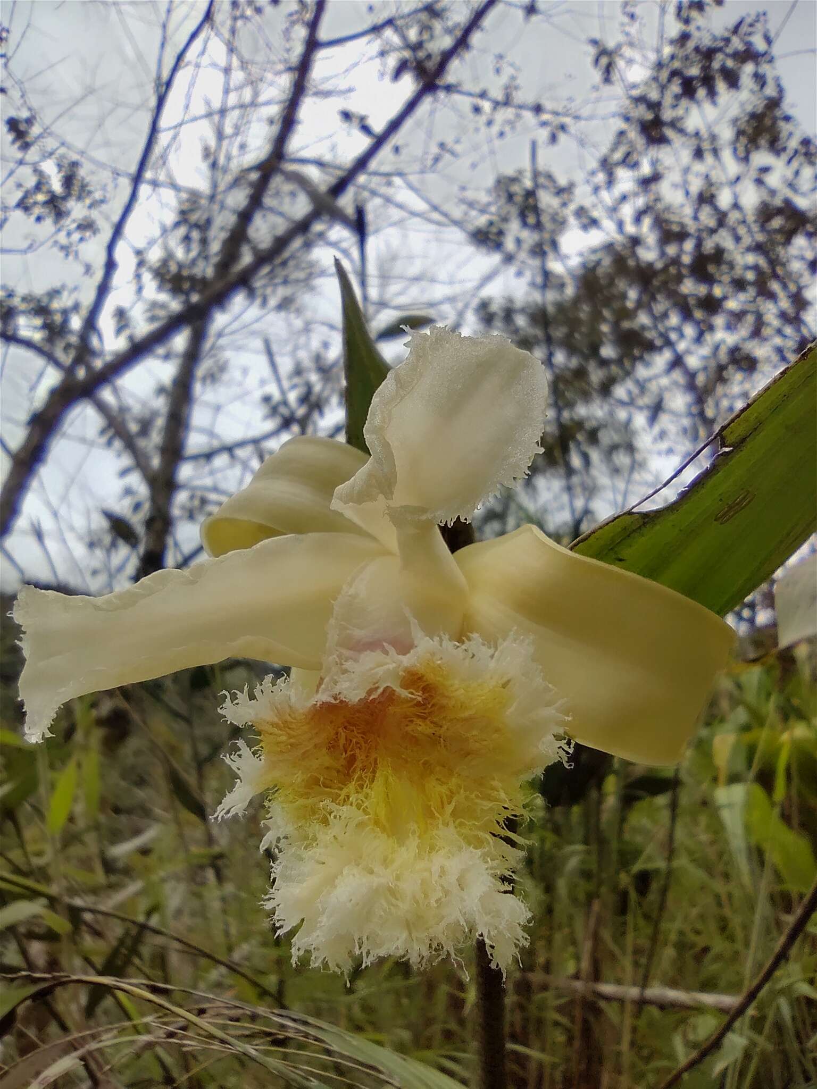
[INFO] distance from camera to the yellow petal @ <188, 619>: 16.6 centimeters
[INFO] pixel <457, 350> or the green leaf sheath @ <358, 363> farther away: the green leaf sheath @ <358, 363>
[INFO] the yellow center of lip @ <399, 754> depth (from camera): 16.0 centimeters
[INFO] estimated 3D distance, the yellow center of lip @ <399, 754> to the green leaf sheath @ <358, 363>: 9.0 centimeters
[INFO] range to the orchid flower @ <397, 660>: 15.6 centimeters
